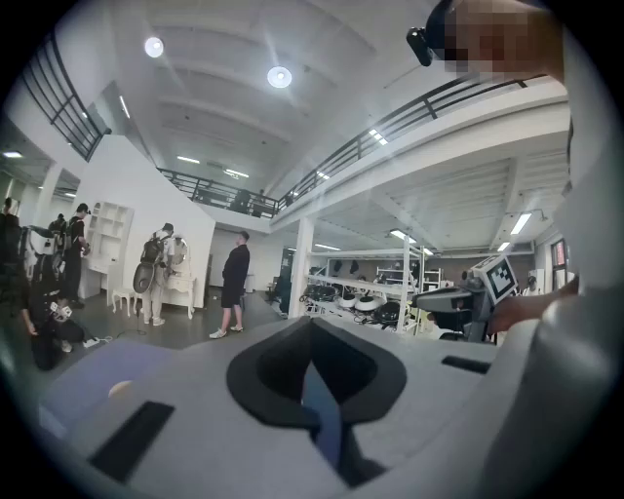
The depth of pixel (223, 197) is 4.44 m.
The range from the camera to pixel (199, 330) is 1.92 m.
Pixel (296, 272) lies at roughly 2.97 m from the camera.
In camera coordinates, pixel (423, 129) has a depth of 1.09 m.
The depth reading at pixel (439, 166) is 1.12 m.
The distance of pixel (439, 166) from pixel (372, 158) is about 0.82 m.
